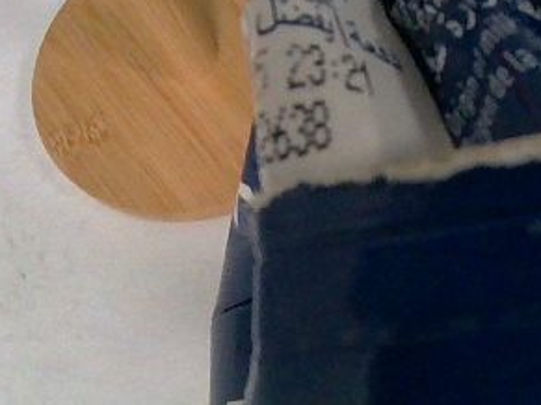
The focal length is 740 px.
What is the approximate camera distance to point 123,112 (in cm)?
27.8

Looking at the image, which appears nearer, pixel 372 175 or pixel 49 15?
pixel 372 175

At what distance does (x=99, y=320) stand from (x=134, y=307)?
0.043ft

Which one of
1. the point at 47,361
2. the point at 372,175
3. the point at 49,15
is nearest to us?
the point at 372,175

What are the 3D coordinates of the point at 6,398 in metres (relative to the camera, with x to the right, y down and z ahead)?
(-0.090, 0.067, 0.261)

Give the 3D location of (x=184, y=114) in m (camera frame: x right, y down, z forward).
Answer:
(-0.030, -0.032, 0.272)

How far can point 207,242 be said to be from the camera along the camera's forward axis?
26.6 cm

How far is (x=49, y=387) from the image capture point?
259 mm

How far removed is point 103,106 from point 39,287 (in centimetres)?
6.9

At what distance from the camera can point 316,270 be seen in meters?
0.048

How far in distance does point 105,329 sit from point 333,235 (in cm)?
22.7

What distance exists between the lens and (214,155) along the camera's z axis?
0.866ft

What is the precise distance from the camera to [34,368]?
0.863ft

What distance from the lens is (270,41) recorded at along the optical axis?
0.053m

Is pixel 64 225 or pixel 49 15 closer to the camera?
pixel 64 225

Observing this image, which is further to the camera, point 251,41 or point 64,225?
point 64,225

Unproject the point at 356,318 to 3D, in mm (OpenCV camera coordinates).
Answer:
(6, 8, 48)

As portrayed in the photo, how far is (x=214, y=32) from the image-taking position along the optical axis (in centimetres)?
28.1

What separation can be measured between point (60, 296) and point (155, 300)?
0.036m

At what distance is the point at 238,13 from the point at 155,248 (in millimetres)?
93

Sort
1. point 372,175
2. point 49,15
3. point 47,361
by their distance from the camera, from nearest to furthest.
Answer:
point 372,175 → point 47,361 → point 49,15

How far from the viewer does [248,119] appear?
265 millimetres
